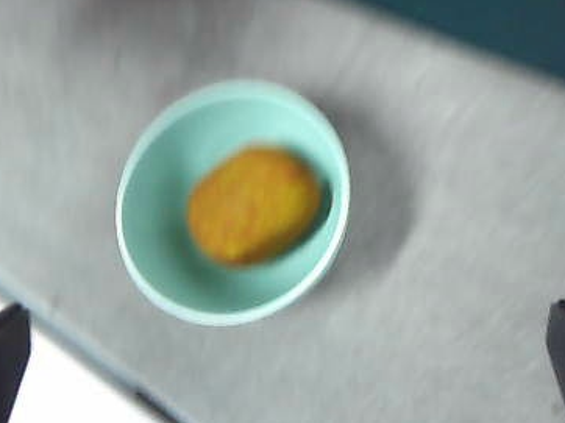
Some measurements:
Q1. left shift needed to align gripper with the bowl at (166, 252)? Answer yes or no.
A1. Yes

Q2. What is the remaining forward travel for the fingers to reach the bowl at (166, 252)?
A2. Around 0.226 m

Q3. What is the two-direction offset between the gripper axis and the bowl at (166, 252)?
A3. Left by 0.066 m, down by 0.111 m

